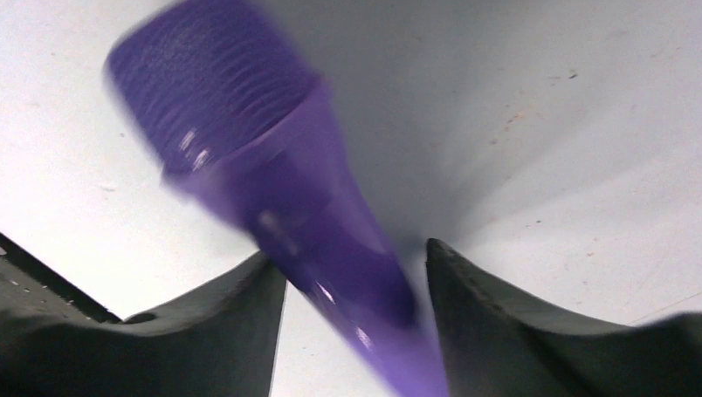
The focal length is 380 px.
Out of the spot at column 238, row 247 and the spot at column 443, row 327, which is closer in?
Answer:
The spot at column 443, row 327.
Give me the range from the camera to the spot at column 342, row 16.
Answer:
111mm.
Does the spot at column 290, row 317 or the spot at column 103, row 13 sit farther from the camera?
Answer:
The spot at column 290, row 317.
